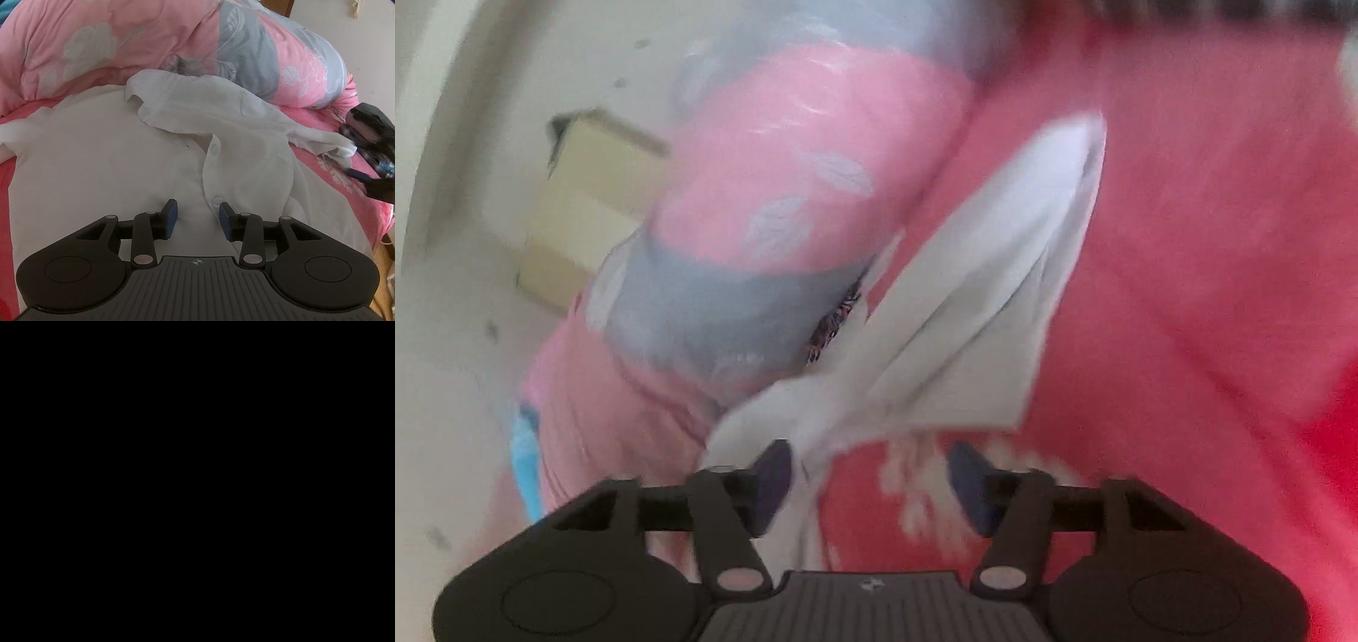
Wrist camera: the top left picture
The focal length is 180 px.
Guess how far pixel (x=136, y=26) is from the lens.
(A) 48.0 cm
(B) 22.4 cm
-> (B)
How far off is the white button-up shirt at (x=104, y=158) from whoever took this picture?
(A) 37.7 cm
(B) 11.9 cm
(C) 25.7 cm
(D) 17.5 cm
-> (D)
Pixel (x=119, y=168): less than 39 cm from camera?
(A) Yes
(B) No
-> (A)
Given pixel (x=290, y=62) and pixel (x=309, y=183), return the one farther from the camera.
(A) pixel (x=309, y=183)
(B) pixel (x=290, y=62)
-> (B)
How far is pixel (x=290, y=62) to the white button-up shirt at (x=104, y=158)?
(A) 124.5 cm
(B) 70.8 cm
(C) 219.2 cm
(D) 40.2 cm
-> (D)
Does the camera see pixel (x=245, y=53) at a greater distance than pixel (x=240, y=142)?
(A) Yes
(B) No
-> (A)
the depth at pixel (x=118, y=205)?
(A) 27.7 cm
(B) 14.1 cm
(C) 54.4 cm
-> (B)
